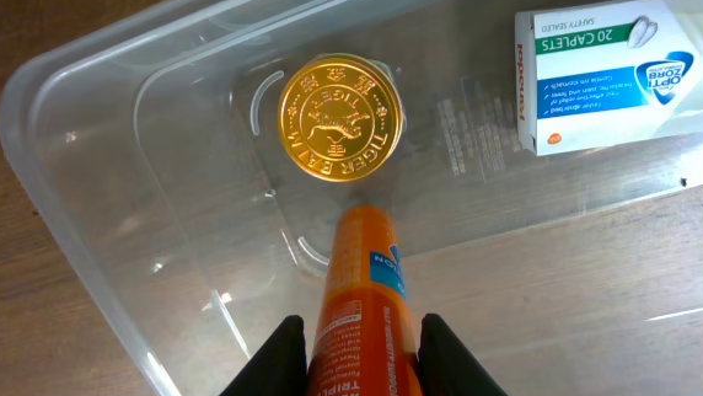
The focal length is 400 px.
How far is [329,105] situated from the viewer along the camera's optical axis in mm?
126

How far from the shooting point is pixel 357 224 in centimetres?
16.2

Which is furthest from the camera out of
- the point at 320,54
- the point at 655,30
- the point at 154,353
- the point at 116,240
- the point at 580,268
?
the point at 154,353

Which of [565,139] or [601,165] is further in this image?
[601,165]

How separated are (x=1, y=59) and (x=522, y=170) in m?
0.247

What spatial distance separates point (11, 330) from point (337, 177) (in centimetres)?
24.4

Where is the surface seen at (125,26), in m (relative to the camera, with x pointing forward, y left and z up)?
(0.178, 0.100, 0.076)

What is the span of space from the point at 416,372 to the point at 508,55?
0.135 metres

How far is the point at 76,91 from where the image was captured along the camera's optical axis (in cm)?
19.1

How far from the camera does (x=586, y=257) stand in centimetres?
19.4

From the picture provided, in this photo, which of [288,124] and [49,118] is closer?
[288,124]

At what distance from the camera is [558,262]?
19.7cm

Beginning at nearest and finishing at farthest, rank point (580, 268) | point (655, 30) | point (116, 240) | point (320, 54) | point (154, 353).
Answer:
point (655, 30), point (320, 54), point (580, 268), point (116, 240), point (154, 353)

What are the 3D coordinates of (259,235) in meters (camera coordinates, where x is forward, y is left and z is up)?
(0.208, 0.047, -0.019)

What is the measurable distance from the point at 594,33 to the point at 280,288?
0.182 m

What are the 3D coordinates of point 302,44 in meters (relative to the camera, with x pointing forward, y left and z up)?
(0.173, 0.021, 0.066)

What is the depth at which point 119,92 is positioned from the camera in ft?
0.621

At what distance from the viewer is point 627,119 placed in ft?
0.457

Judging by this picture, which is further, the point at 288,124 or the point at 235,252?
the point at 235,252

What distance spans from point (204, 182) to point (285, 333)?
13.6 centimetres

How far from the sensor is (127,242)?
21.7cm

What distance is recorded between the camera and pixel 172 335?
0.236 m

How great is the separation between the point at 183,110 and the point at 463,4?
0.438ft
